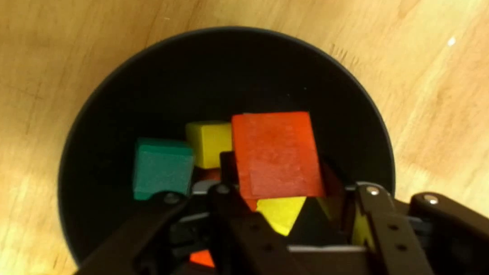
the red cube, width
Approximately 39 mm
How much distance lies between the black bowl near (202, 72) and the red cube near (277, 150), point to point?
Approximately 72 mm
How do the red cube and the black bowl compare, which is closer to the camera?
The red cube
